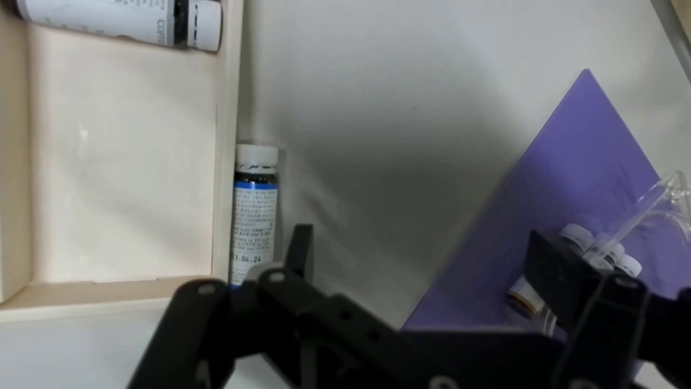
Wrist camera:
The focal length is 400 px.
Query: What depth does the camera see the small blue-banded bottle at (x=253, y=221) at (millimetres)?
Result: 206
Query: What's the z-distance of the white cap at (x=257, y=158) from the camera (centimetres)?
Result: 20.2
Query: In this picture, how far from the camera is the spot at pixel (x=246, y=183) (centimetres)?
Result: 20.1
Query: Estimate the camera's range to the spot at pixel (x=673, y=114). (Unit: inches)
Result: 13.6
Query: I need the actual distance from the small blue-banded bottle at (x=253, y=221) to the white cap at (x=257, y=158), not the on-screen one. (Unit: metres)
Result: 0.033
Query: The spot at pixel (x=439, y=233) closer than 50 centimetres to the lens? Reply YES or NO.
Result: YES
